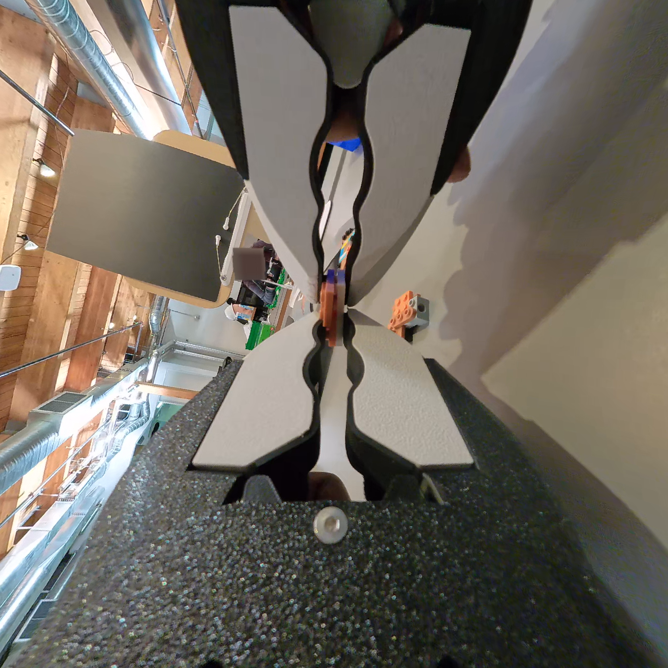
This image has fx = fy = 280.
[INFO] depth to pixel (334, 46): 9.5 centimeters
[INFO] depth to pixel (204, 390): 8.3 centimeters
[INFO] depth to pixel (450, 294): 16.6 centimeters
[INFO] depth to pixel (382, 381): 8.6 centimeters
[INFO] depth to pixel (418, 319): 17.7 centimeters
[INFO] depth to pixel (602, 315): 9.4 centimeters
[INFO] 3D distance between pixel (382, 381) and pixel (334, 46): 11.3 centimeters
